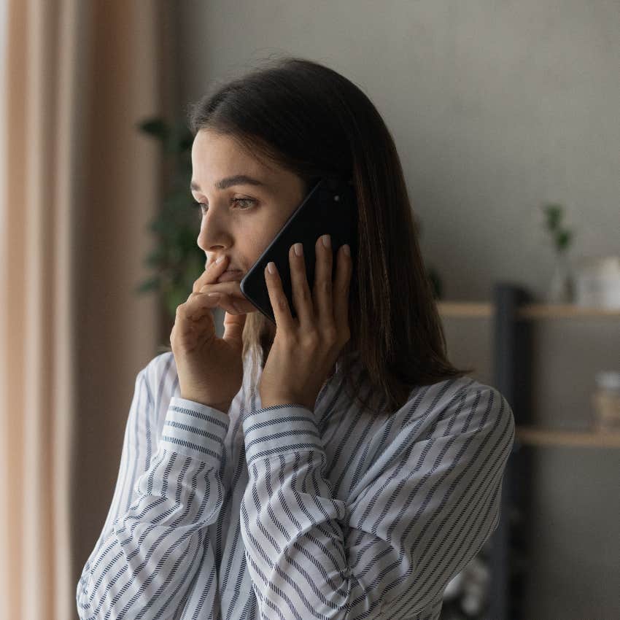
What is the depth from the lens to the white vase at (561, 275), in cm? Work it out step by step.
Edges: (561, 252), (561, 304)
True size across the line of sight ≈ 18.1 cm
Apparent size = 304 - 252 = 52 px
Focal length ≈ 800 px
Depth = focal length · true size / apparent size = 800 · 18.1 / 52 = 278.5 cm
